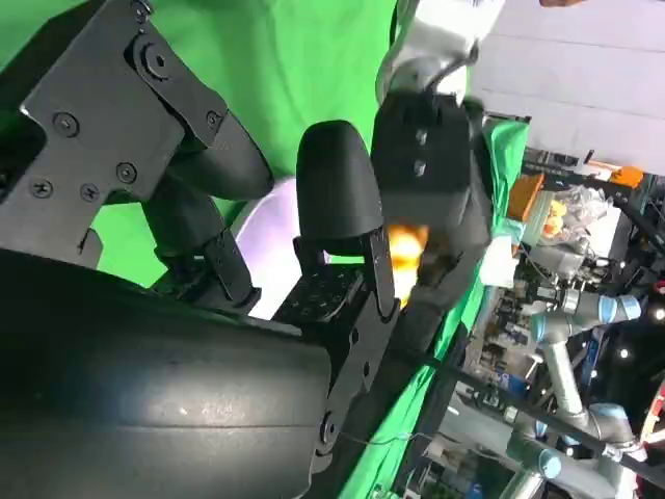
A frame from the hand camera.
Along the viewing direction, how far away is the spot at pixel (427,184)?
0.191m
